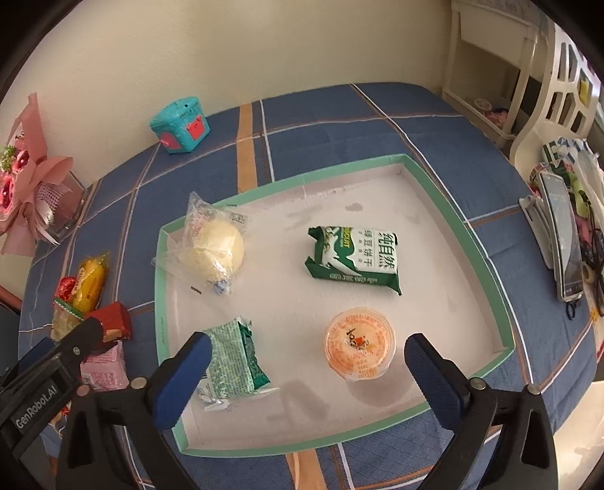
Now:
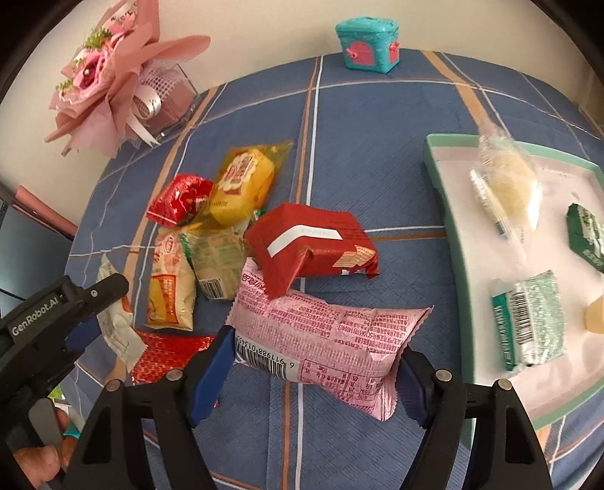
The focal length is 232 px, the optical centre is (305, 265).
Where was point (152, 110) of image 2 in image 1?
[47, 222]
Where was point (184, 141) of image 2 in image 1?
[73, 240]
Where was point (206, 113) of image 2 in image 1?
[87, 212]
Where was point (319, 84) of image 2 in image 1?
[142, 181]
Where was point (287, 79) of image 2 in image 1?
[130, 176]
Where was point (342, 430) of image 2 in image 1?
hidden
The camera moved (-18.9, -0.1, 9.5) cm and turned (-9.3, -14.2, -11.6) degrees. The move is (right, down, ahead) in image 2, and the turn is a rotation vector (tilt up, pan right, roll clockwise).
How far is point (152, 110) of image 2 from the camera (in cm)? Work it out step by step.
In image 1: (47, 222)
Lens distortion: too large to triangulate
Estimated depth ≈ 21.9 cm
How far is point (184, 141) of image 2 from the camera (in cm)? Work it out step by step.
In image 1: (73, 240)
Lens distortion: too large to triangulate
Estimated depth ≈ 30.1 cm
